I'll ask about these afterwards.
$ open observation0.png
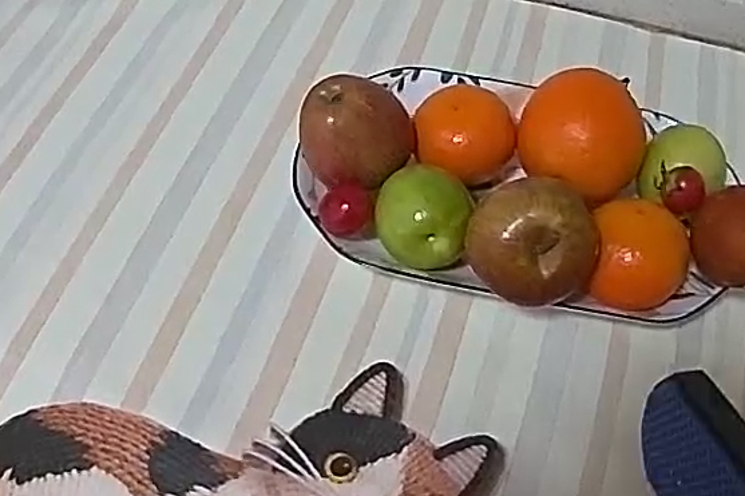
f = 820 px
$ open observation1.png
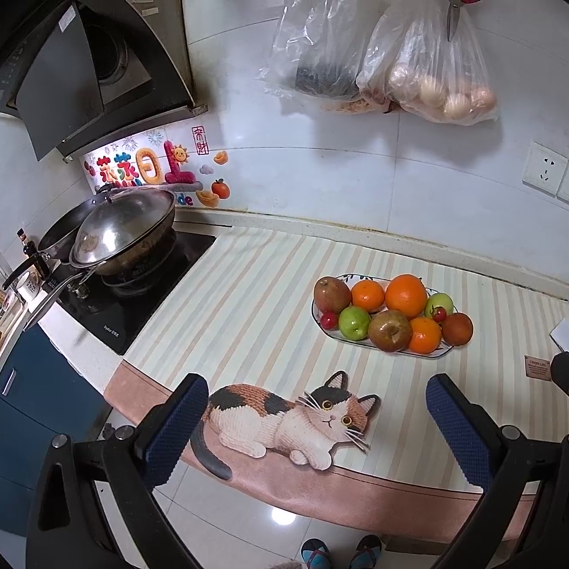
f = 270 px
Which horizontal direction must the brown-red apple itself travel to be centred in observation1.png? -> Left.
